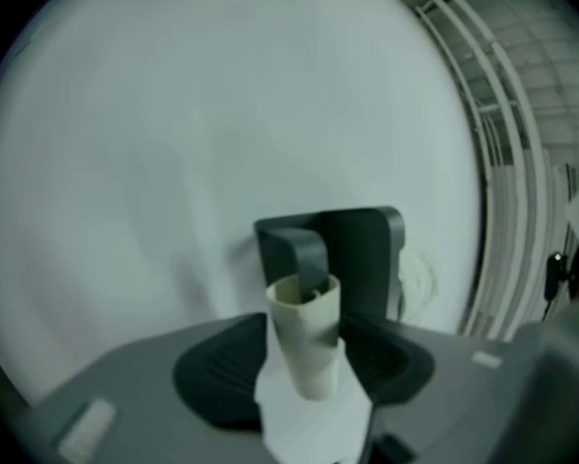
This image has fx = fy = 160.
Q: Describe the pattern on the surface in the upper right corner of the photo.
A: It has a pattern of lines that looks like bricks or blocks.
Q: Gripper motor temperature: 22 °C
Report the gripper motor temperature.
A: 22 °C
Q: Find the distance between the surface at (245, 157) and the camera. Give it in cm.
A: Depth: 15.2 centimetres.
Q: Is the distance from the camera to the surface at (417, 133) greater than the distance to the surface at (339, 213)?
A: yes
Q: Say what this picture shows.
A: A wide-angle view shows a whitish, open-topped tube-like object between dark gripper fingers, in front of a dark squarish object and a large pale surface.
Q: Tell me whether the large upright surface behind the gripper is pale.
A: Yes, the large surface behind the gripper is pale.
Q: Is it the case that the point at (363, 247) lies farther from the camera than the surface at (226, 178)?
A: no
Q: What's the range from the camera to the surface at (185, 175) in cm?
A: The camera is 13.5 centimetres from the surface at (185, 175).
